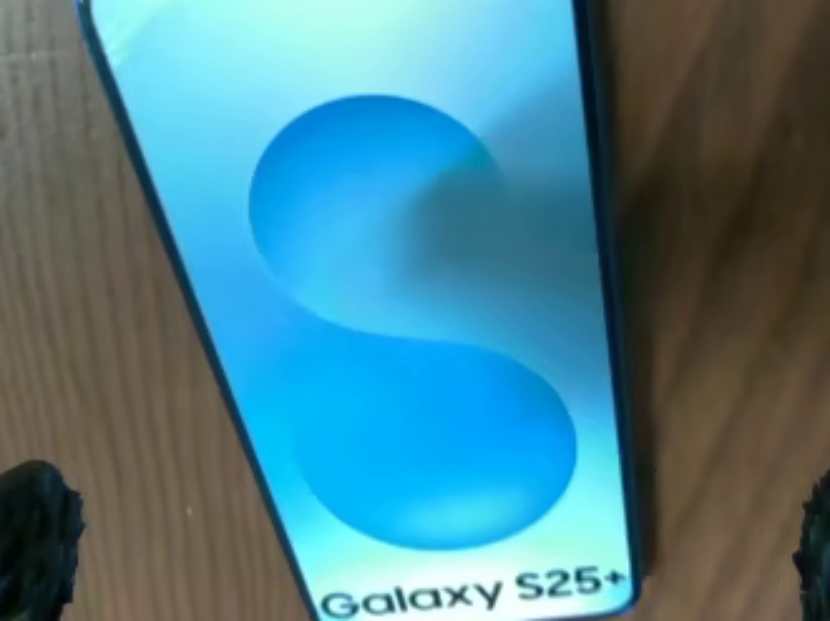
required lateral move for the phone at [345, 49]	Left
remaining gripper advance to the phone	2.1 in
vertical aim offset for the phone, gripper frame	Up by 1.6 in
